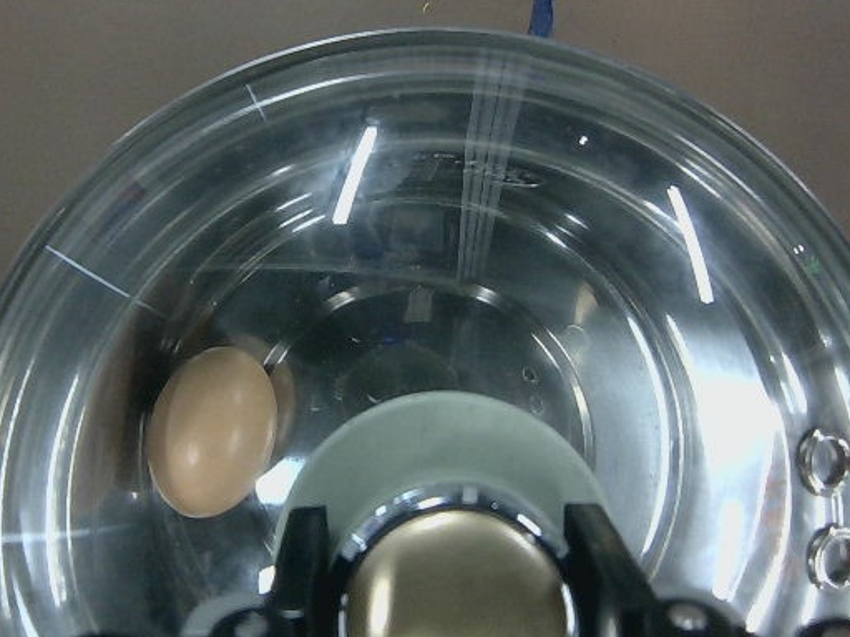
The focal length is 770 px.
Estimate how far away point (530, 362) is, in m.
0.295
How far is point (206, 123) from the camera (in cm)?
20.5
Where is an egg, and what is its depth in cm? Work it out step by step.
Position in the image: (211, 428)
Endpoints: (184, 514), (238, 351)
Apparent size = √((238 - 184)² + (514 - 351)²) = 172 px
Real size ≈ 5.8 cm
Depth = focal length × real size / apparent size = 770 × 5.8 / 172 = 26.0 cm
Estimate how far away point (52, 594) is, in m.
0.212
